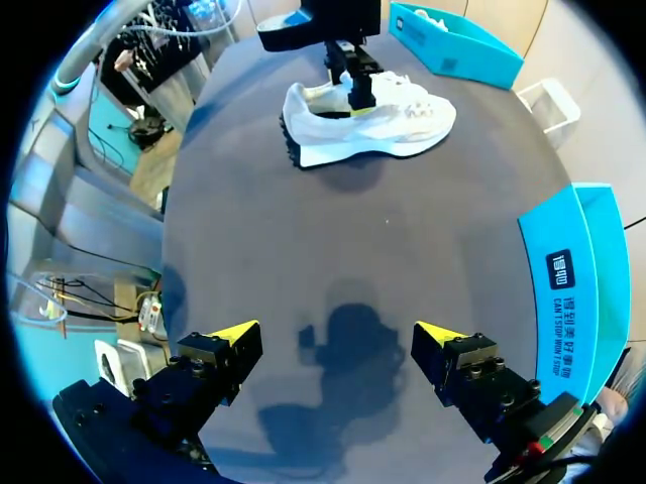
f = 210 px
Prompt: Check whether the distance from the camera to the table at (304,232) is below 20 centimetres. Return a boolean.
Response: False

Prompt: What's the 3D distance the surface at (342,150) to the table at (304,232) in cm? A rough figure will do. Reply in plain English.
Response: Roughly 13 centimetres.

Prompt: So which is further, the surface at (288,182) or the surface at (379,356)? Reply in plain English.
Response: The more distant is the surface at (288,182).

Prompt: I want to know how far the surface at (408,373) is from the camera. [cm] A rough figure will do. Reply in plain English.
Response: 24 centimetres or so.

Prompt: Work out how far the surface at (384,118) is from the camera's viewpoint. [cm] A rough figure will do. Reply in plain English.
Response: The surface at (384,118) sits about 24 centimetres away.

Prompt: The surface at (333,99) to the surface at (288,182), how far in cm? A rough figure will do. Reply in plain English.
Response: About 15 centimetres apart.

Prompt: Is distance camera to the surface at (333,99) smaller than 20 centimetres? Return a boolean.
Response: False

